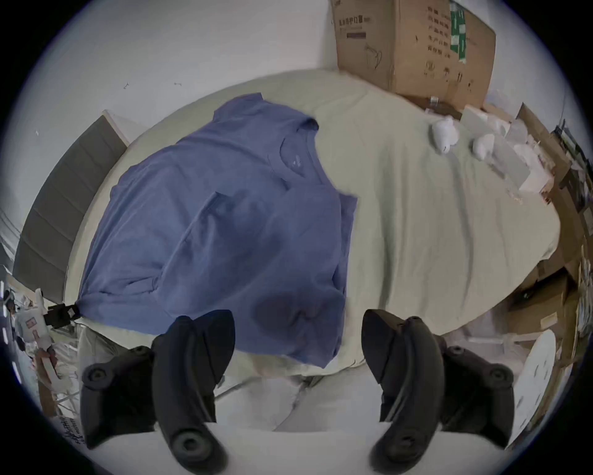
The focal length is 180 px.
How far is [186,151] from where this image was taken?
32.2cm

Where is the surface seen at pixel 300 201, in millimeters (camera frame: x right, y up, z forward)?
(5, 47, 227)

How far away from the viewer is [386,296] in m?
0.140

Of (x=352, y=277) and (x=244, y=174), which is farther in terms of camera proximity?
(x=244, y=174)

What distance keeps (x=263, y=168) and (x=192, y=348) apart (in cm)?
23.6

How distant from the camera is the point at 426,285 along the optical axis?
0.137m

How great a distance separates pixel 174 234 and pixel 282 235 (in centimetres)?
18.7

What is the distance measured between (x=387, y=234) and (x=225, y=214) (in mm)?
207

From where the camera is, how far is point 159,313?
18.8cm

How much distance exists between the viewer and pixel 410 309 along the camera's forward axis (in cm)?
13.0

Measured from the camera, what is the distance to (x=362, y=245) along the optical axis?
167 mm

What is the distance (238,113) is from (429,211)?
1.641 ft

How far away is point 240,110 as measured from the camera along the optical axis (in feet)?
1.313

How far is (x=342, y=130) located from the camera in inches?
10.62

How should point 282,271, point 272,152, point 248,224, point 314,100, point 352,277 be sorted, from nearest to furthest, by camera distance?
1. point 352,277
2. point 282,271
3. point 248,224
4. point 272,152
5. point 314,100

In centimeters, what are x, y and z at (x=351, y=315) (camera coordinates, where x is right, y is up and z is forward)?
(4.9, -6.8, 14.0)

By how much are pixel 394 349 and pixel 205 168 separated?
1.149ft

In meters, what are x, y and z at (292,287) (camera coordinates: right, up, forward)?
(-0.004, -0.052, 0.182)

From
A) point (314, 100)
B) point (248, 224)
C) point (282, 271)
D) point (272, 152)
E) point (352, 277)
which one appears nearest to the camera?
point (352, 277)

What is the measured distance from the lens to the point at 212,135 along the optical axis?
0.347 meters

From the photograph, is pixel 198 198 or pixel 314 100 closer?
pixel 198 198

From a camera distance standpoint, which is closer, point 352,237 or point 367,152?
point 352,237

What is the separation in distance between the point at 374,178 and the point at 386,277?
0.130 meters
